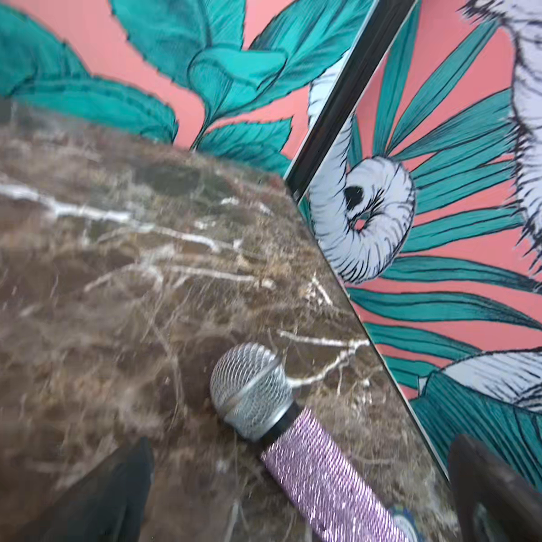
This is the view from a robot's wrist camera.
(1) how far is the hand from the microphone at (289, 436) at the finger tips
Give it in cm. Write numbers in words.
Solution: ten centimetres
